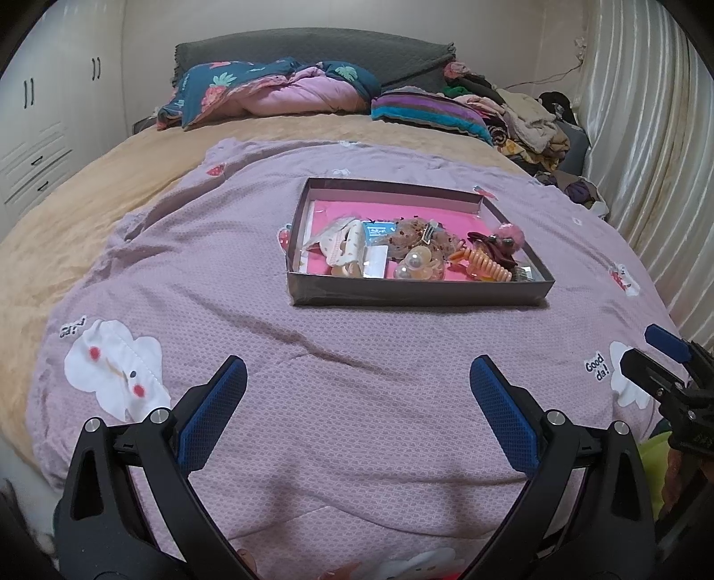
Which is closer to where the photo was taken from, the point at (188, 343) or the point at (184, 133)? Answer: point at (188, 343)
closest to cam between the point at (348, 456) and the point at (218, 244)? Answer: point at (348, 456)
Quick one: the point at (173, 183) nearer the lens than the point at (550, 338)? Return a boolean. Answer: false
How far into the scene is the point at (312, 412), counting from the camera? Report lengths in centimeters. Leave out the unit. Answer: 18.2
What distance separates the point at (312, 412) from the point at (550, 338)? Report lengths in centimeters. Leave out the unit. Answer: 26.2
